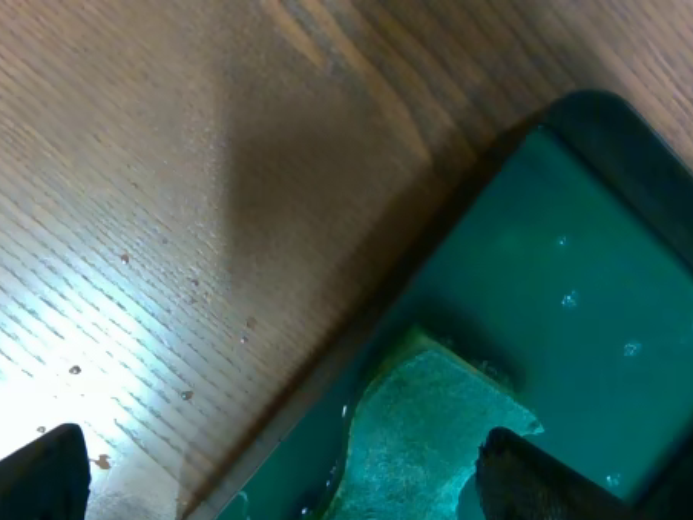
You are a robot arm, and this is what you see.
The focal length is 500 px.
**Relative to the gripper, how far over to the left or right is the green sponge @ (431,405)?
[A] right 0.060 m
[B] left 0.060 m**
[A]

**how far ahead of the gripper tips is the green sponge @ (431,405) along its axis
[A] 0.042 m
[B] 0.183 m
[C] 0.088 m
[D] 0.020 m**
[C]

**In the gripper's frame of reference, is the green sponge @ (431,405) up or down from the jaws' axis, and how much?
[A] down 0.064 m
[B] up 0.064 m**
[A]

